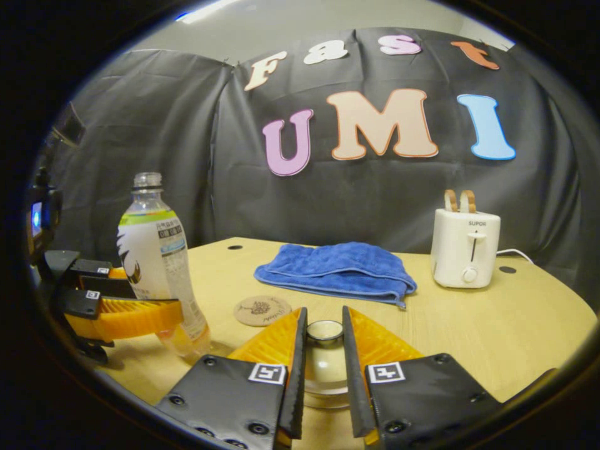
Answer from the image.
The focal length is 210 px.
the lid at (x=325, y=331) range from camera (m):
0.115
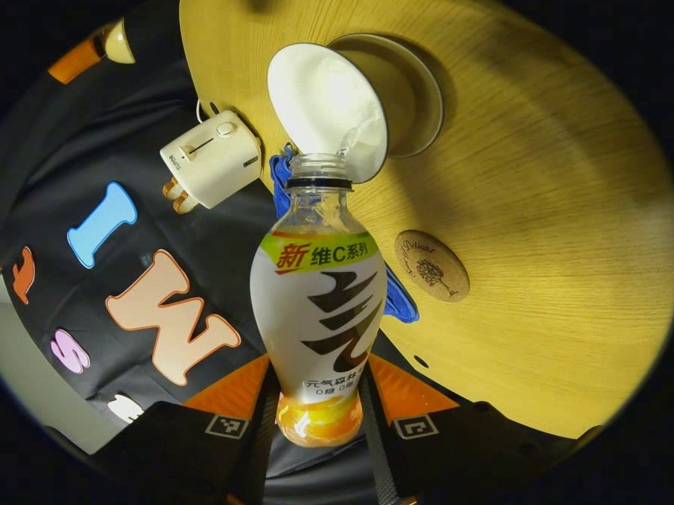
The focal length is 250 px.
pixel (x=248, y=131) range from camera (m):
0.345
